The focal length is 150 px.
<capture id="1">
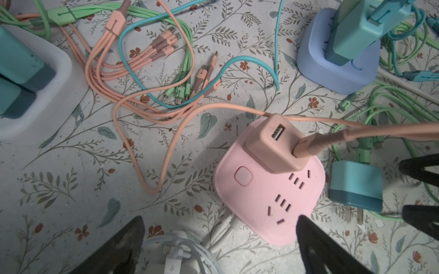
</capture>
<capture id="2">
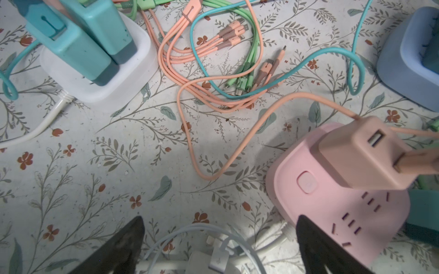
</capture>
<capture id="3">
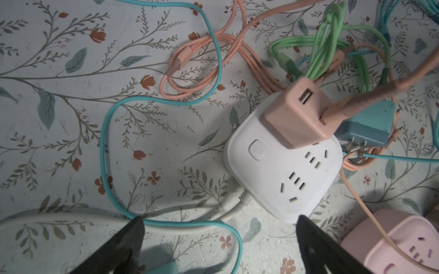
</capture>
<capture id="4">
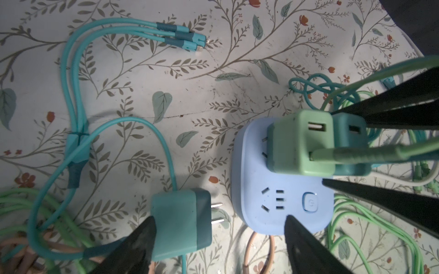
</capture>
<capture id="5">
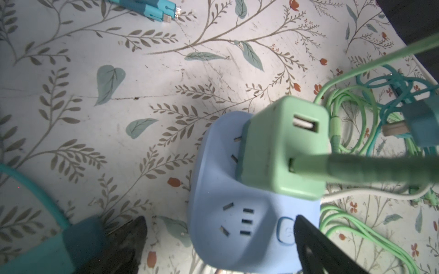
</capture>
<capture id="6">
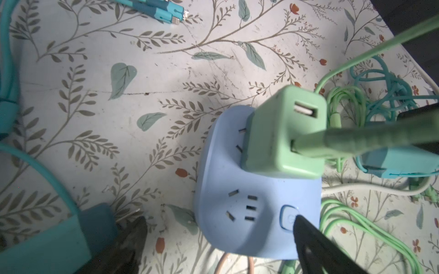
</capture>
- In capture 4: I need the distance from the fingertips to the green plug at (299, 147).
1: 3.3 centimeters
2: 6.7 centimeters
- 2
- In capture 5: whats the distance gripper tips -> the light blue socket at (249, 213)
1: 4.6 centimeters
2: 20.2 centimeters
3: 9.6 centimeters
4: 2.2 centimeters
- 4
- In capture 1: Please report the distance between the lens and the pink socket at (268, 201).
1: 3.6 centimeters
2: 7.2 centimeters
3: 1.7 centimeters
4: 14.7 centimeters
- 4
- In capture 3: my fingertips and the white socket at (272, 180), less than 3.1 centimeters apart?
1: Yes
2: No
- 2
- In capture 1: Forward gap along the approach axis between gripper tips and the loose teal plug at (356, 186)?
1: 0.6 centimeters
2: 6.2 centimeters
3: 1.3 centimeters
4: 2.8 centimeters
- 2
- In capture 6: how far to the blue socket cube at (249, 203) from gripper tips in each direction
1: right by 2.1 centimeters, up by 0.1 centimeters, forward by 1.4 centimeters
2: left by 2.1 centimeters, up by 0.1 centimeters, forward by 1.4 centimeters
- 1
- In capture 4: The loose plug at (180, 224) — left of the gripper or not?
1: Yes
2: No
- 1
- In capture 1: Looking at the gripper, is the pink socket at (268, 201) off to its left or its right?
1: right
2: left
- 1
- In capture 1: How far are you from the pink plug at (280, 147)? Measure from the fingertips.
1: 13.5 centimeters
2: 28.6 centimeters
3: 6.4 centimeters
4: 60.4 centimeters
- 3
